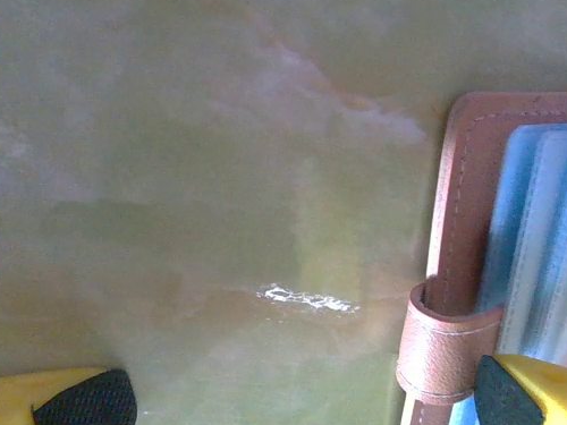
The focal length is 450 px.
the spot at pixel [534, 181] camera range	78 mm
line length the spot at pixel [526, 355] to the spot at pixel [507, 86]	56 mm
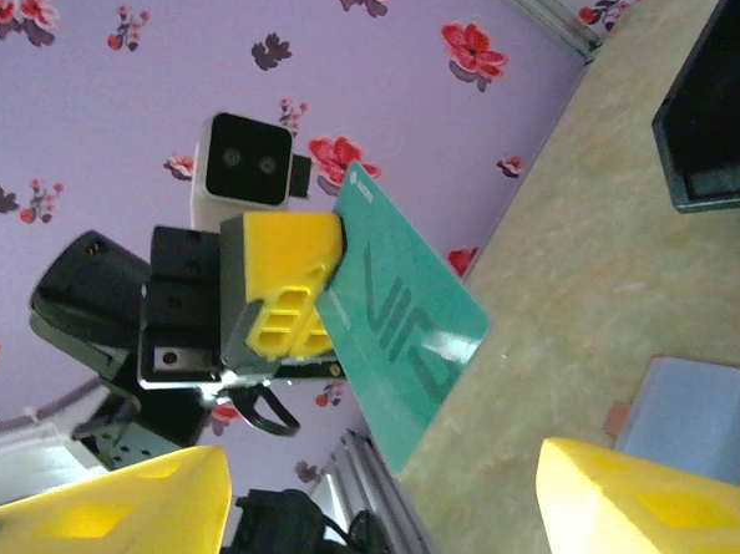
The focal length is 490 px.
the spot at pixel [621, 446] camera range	293 mm
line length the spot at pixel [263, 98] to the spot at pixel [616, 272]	537 mm
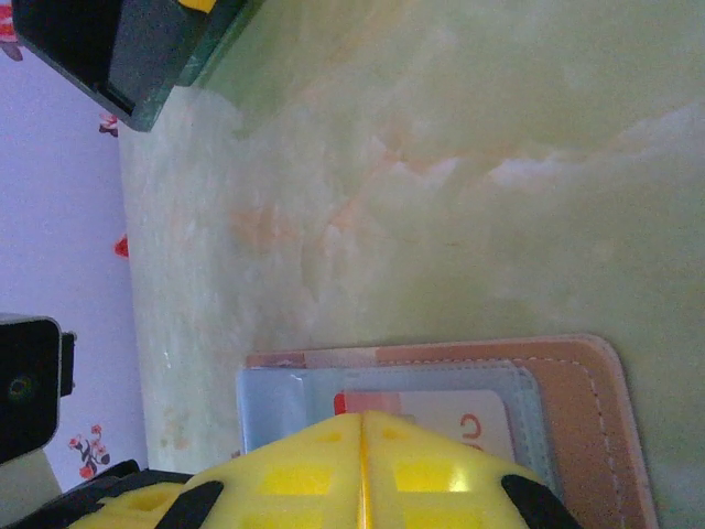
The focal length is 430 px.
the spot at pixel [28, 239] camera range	546 mm
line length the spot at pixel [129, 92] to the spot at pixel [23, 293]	482 mm
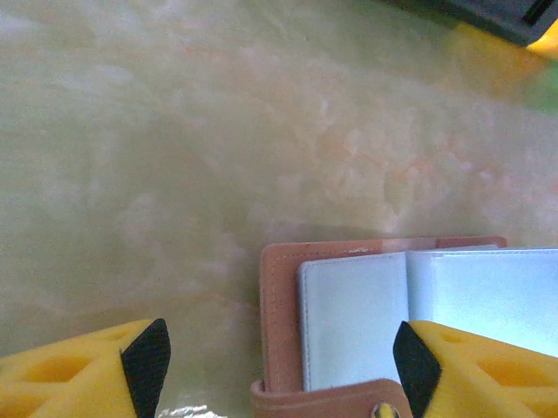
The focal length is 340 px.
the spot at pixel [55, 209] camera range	90 mm
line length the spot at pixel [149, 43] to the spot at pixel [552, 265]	161 mm
